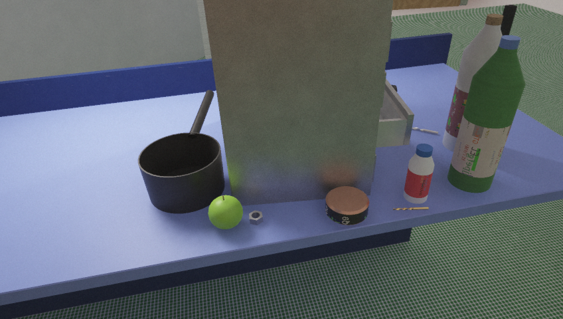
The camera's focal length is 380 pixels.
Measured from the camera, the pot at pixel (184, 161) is 911 millimetres away.
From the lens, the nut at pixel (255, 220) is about 746 millimetres away.
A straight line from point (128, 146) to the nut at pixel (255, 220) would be 471 millimetres long.
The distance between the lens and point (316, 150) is 740 millimetres.
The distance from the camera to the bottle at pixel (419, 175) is 748 millimetres.
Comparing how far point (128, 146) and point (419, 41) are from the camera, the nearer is point (128, 146).
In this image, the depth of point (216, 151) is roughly 859 millimetres.
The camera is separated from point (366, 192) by 809 millimetres.
